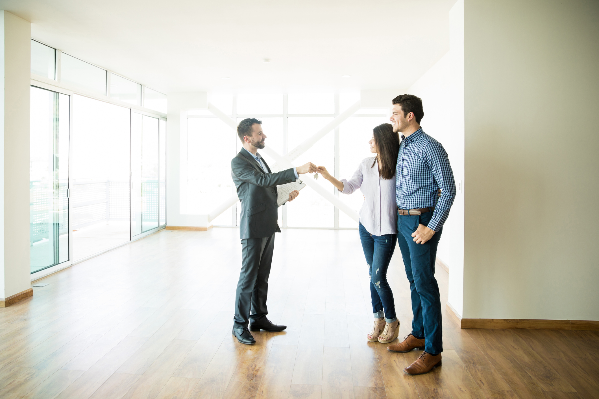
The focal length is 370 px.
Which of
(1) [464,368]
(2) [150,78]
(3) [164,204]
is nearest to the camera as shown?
(1) [464,368]

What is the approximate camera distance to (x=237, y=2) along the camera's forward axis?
330 centimetres

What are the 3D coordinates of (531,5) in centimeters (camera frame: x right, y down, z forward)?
(180, -150, 284)

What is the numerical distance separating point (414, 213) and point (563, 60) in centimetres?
183

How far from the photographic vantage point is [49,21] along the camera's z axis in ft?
12.4

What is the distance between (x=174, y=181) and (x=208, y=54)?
3.61 metres

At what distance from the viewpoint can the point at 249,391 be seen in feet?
6.91

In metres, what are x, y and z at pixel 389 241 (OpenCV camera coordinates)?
(0.61, 0.29, 2.50)

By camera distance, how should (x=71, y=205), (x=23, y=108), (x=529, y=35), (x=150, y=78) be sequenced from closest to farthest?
1. (x=529, y=35)
2. (x=23, y=108)
3. (x=71, y=205)
4. (x=150, y=78)

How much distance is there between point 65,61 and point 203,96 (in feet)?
9.26

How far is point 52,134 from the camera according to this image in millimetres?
4520

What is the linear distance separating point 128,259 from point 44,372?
3.15 meters

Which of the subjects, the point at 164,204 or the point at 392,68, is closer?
the point at 392,68

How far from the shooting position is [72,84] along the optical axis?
4871 millimetres

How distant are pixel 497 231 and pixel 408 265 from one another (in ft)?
3.11

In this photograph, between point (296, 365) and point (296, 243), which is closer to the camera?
point (296, 365)

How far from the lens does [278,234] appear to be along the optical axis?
7.45m

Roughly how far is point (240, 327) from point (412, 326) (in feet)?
4.33

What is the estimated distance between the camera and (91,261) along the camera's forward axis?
5.17m

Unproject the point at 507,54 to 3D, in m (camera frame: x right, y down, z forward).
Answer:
(1.63, -1.14, 2.89)

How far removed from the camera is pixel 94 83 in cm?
540

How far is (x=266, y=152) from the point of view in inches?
287

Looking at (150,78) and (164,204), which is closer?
(150,78)
